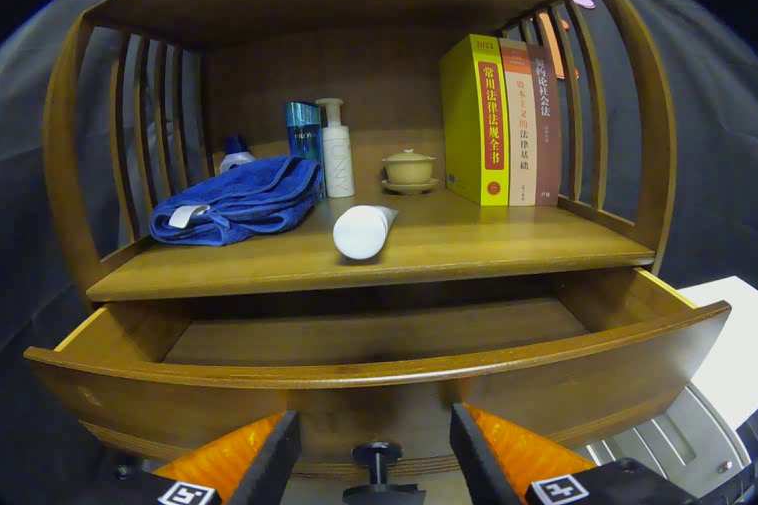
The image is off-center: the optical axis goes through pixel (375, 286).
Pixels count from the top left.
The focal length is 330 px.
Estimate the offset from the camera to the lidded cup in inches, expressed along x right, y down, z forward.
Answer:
(1.9, -7.6, 17.1)
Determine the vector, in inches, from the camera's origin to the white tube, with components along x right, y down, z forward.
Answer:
(-0.4, -1.7, 8.8)
